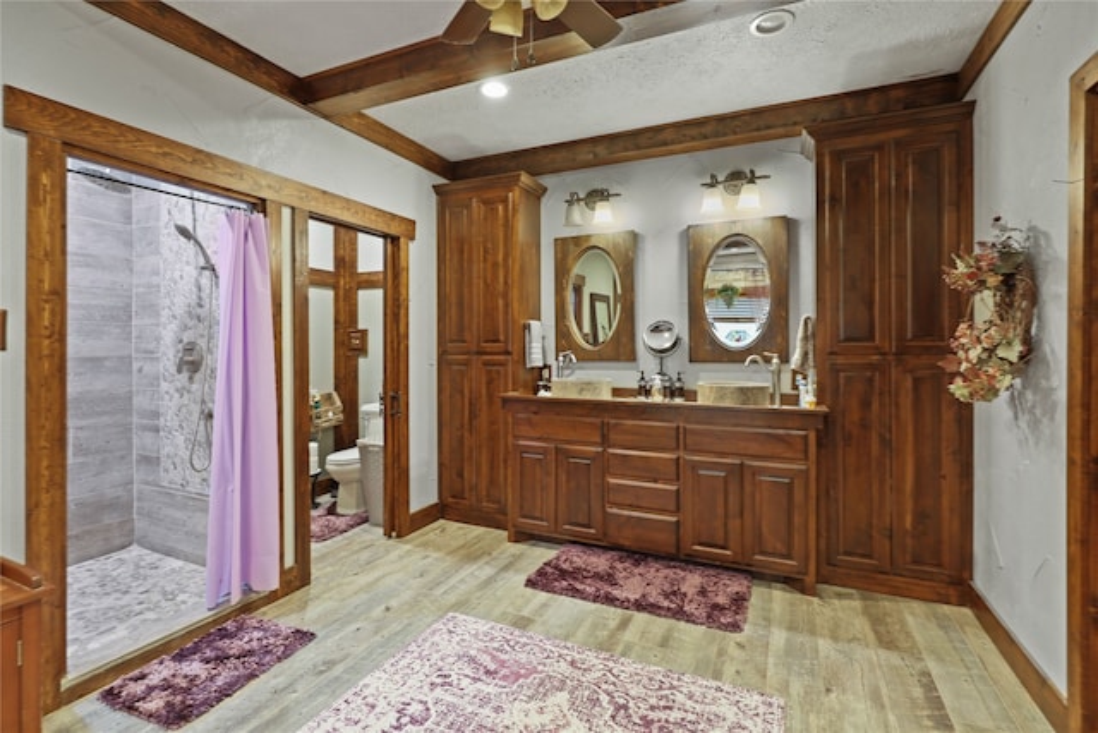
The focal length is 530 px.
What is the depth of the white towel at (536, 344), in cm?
388.5
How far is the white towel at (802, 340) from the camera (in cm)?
313.7
